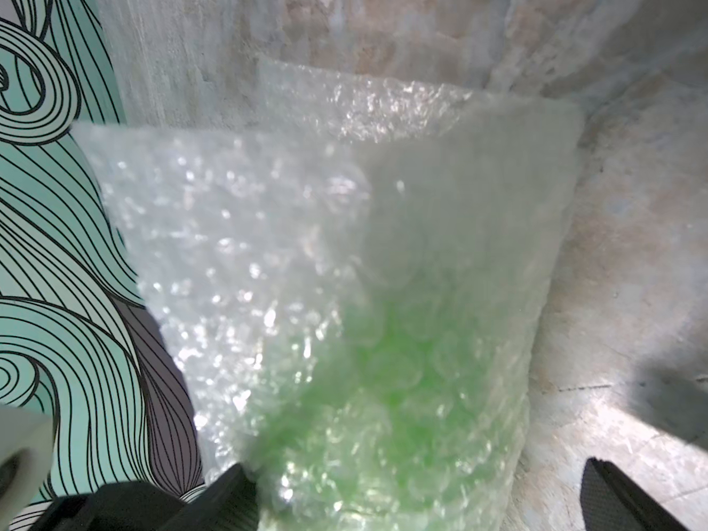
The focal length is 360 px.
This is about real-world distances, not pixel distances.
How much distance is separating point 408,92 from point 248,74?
0.402ft

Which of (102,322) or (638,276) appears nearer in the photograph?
(638,276)

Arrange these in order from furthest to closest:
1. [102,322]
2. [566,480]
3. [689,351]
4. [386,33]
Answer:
1. [102,322]
2. [386,33]
3. [566,480]
4. [689,351]

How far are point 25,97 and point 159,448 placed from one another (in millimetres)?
489

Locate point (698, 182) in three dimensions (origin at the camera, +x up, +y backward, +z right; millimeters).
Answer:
(17, -69, 77)

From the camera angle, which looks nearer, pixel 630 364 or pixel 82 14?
pixel 630 364

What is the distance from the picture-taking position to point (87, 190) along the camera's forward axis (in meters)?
0.51

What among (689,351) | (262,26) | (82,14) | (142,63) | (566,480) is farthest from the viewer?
(82,14)

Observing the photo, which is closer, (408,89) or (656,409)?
(656,409)

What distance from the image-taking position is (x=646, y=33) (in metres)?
0.07

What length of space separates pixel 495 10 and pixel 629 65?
0.04 m

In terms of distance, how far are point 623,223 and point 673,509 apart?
0.08 metres

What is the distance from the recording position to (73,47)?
1.545 feet

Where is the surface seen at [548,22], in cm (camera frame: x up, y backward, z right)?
(5.9, -8.8, 5.0)

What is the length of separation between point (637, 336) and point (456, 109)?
0.08 meters

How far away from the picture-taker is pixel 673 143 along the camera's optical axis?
0.236ft

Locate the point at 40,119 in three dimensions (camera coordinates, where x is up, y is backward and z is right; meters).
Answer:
(0.152, -0.472, -0.344)

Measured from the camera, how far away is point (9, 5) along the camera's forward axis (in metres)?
0.44

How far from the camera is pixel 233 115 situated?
24.0cm

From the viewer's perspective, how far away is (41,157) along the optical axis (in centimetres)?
48.0

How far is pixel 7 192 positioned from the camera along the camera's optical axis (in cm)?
47.4

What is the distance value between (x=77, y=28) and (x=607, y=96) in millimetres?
572

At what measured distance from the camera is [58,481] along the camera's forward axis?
58.1 cm
